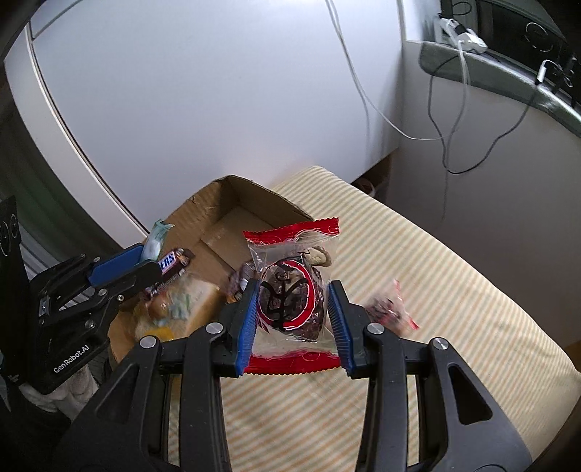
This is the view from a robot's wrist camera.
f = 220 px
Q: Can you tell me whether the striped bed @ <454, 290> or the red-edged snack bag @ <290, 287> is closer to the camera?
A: red-edged snack bag
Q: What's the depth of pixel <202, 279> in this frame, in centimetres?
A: 22.4
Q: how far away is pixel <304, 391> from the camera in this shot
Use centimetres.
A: 17.0
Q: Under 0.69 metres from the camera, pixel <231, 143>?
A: Yes
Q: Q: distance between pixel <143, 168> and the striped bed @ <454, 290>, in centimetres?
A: 38.1
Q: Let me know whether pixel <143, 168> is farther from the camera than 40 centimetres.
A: No
